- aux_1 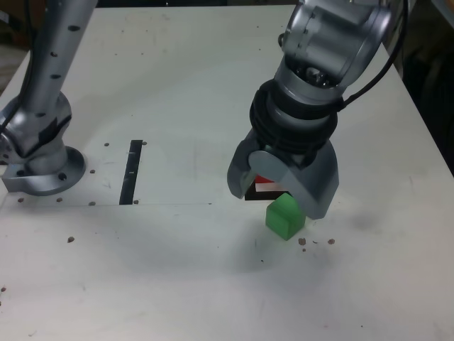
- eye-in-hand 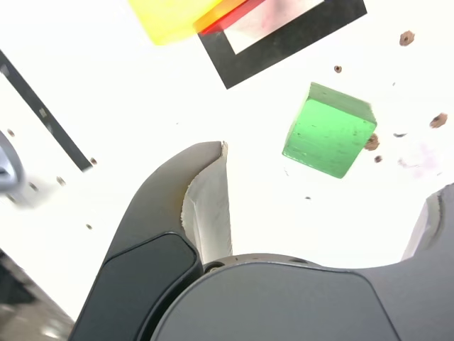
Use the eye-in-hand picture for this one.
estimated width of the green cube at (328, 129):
4.1 centimetres
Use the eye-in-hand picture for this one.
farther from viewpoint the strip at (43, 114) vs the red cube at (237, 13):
the strip
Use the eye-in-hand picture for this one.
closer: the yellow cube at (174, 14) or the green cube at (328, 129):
the yellow cube
